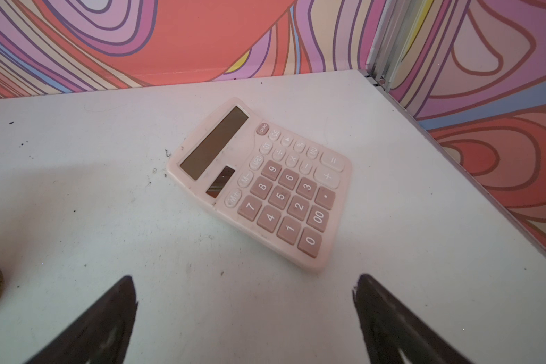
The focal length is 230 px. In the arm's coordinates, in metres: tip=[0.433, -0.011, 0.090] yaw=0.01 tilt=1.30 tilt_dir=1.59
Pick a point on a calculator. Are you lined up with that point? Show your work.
Calculator: at (261, 176)
Where the gripper would land if lowered straight down: (243, 339)
Gap right in the image ≈ 0.018 m
Gap up in the image ≈ 0.106 m
Image right, in the arm's axes = (cos(yaw), sin(yaw)) = (cos(0.01), sin(0.01)) = (1.000, 0.010)
Image up, in the arm's axes = (-sin(yaw), cos(yaw)) = (-0.010, 1.000)
Move = gap right × image right + gap up × image up = 0.018 × (1.000, 0.010) + 0.106 × (-0.010, 1.000) = (0.017, 0.106) m
Target = tip + move = (0.433, -0.011) + (0.017, 0.106) = (0.450, 0.095) m
Distance to move = √(0.017² + 0.106²) = 0.107 m
Lined up (within 0.02 m)? 0.107 ≥ 0.02, so no
